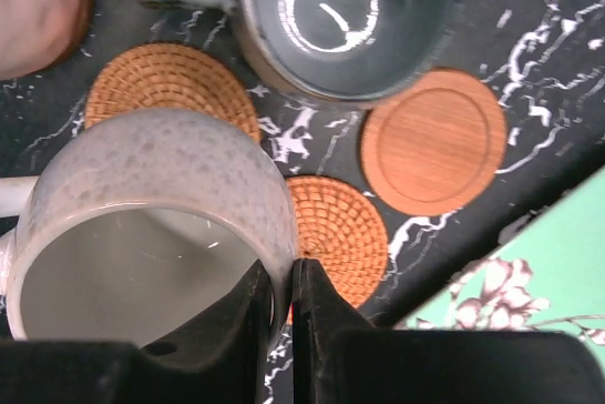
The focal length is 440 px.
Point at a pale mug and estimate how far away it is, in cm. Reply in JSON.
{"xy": [81, 269], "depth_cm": 15.6}
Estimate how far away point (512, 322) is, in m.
0.316
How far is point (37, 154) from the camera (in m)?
0.254
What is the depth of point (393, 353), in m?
0.033
